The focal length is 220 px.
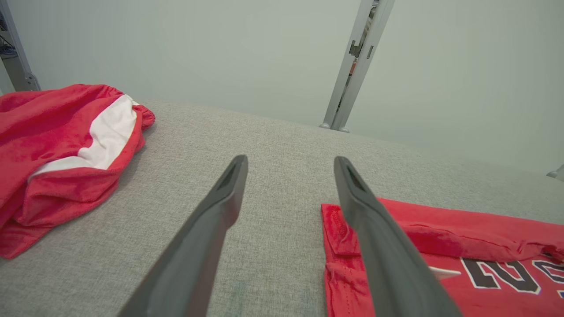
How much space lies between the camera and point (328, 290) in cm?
15.6

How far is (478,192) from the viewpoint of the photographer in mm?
312

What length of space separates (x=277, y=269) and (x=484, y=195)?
0.333m

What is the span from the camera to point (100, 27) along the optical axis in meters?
0.583

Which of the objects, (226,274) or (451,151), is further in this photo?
(451,151)

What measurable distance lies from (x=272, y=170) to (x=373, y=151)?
0.193 meters

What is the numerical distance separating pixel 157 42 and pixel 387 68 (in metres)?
0.665

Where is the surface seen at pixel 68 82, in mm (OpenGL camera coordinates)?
(-695, 228, -673)

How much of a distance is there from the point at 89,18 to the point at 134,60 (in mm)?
151

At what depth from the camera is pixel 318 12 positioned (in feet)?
1.819

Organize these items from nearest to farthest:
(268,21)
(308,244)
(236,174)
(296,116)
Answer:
1. (236,174)
2. (308,244)
3. (268,21)
4. (296,116)

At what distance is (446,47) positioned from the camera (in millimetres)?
585

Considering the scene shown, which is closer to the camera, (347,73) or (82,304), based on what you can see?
(82,304)

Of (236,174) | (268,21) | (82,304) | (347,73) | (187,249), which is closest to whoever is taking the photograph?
(187,249)

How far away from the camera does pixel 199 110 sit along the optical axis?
374mm

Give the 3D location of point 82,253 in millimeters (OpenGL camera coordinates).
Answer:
(-147, -75, -152)

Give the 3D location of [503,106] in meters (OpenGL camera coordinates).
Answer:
(0.724, 0.148, -0.670)

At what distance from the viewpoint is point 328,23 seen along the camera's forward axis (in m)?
0.568

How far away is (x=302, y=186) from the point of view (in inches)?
9.73

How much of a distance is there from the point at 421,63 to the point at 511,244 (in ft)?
1.842

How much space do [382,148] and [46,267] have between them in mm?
427

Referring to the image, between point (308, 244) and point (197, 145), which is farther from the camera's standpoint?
point (197, 145)

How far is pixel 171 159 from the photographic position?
0.814 ft
